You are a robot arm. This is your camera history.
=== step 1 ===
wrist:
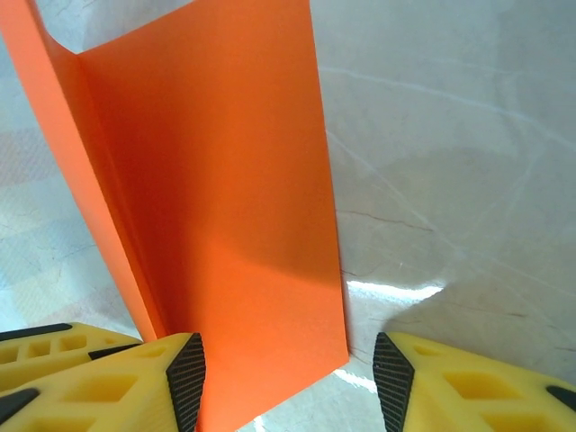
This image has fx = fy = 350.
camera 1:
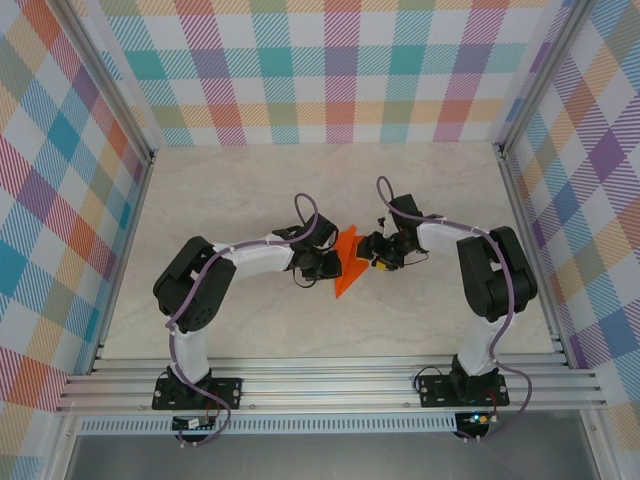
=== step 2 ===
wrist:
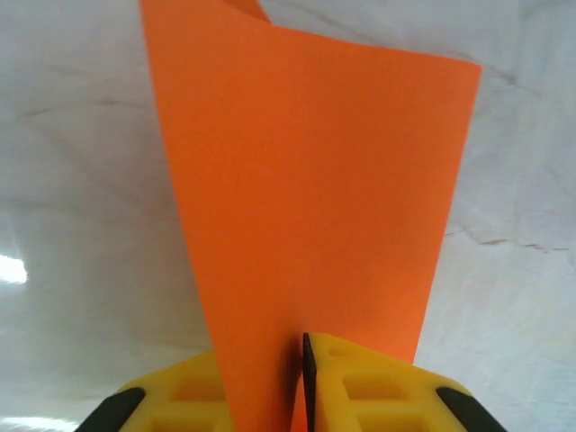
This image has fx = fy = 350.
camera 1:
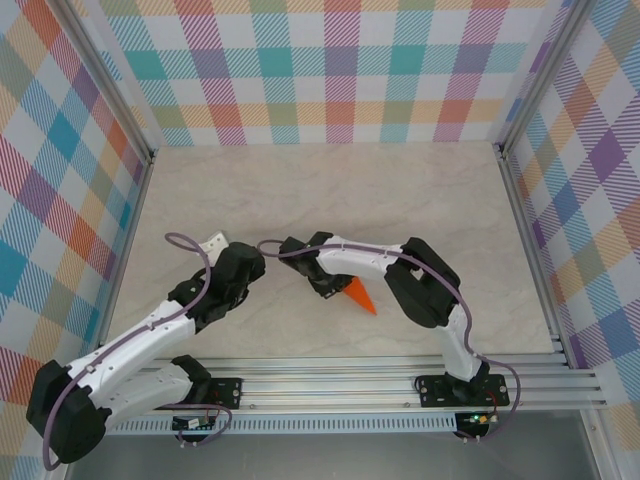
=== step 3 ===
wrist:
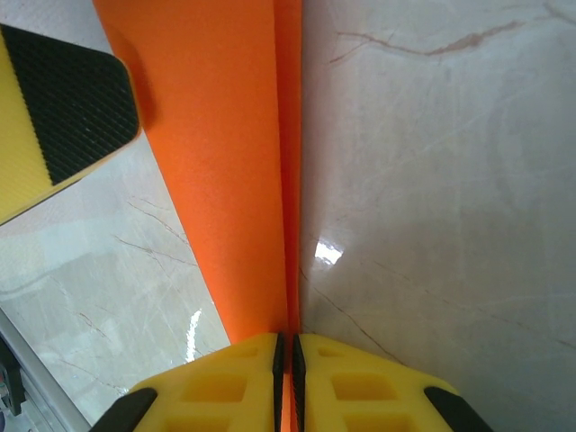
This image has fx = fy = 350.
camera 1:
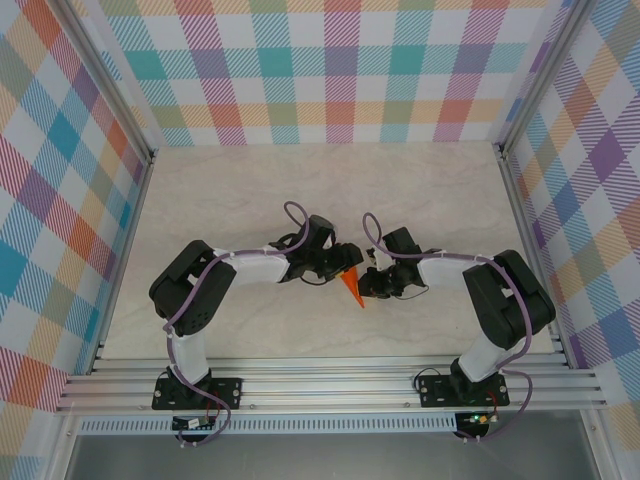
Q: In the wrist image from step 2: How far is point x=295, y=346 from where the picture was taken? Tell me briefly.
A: Roughly 9.1 cm.
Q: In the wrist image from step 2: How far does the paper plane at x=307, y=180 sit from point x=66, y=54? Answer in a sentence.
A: That's roughly 5.5 cm.
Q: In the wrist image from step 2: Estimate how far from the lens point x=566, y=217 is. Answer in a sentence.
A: The camera is 13.5 cm from point x=566, y=217.
